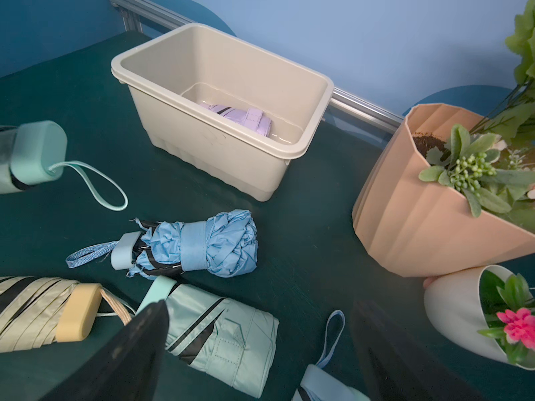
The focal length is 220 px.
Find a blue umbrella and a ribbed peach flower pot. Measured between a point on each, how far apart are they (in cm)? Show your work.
Blue umbrella: pixel (215, 244), depth ≈ 28.1 cm
Ribbed peach flower pot: pixel (418, 229), depth ≈ 27.5 cm
Gap in the image plane ≈ 25.0 cm
Depth gap = 28.1 − 27.5 = 0.6 cm
Total distance = √(gap in the image plane² + depth gap²) = √(25.0² + 0.6²) = 25.0 cm
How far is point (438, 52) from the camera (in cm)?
38.3
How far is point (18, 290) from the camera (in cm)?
23.8
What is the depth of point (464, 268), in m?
0.287
